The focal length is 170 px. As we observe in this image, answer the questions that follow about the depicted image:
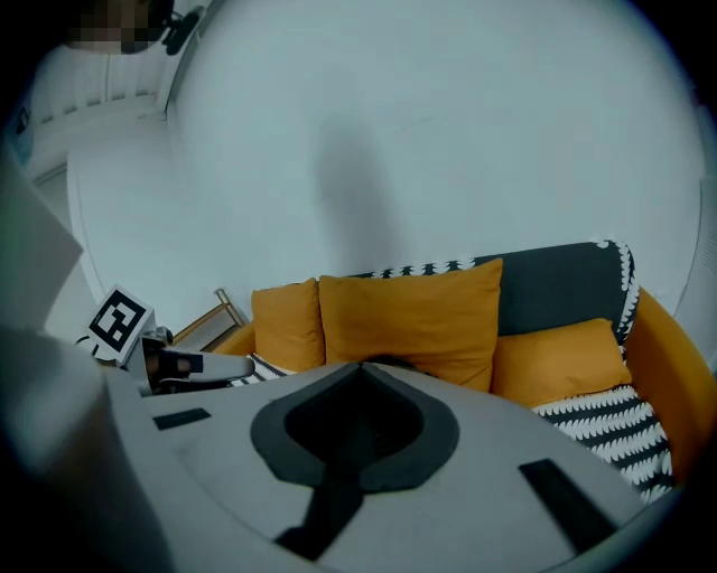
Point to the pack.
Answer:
(392, 364)

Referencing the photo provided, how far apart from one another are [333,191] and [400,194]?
0.218 meters

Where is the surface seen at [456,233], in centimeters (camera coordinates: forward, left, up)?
(39.4, -25.3, 12.7)

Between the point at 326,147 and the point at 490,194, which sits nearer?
the point at 490,194

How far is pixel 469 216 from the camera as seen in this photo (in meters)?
0.360

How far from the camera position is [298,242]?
67.5 centimetres

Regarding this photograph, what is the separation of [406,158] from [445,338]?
0.436 meters

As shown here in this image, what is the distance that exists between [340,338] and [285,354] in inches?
13.92

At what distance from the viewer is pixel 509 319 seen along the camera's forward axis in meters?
0.316

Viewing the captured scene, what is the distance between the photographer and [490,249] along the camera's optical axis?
365mm

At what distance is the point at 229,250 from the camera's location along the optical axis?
1001 millimetres

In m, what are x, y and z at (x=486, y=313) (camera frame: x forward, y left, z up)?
(0.284, -0.252, -0.062)

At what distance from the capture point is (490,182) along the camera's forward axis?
0.301 m

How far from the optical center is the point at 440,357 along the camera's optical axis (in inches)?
12.53

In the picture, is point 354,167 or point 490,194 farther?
point 354,167

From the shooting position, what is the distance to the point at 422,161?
352 millimetres

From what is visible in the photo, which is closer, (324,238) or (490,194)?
(490,194)

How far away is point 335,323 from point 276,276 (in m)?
0.562
